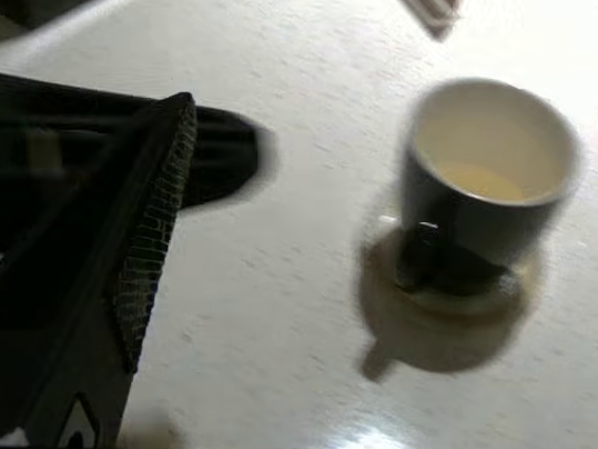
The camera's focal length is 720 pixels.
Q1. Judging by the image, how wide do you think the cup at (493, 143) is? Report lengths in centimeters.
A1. 8.0

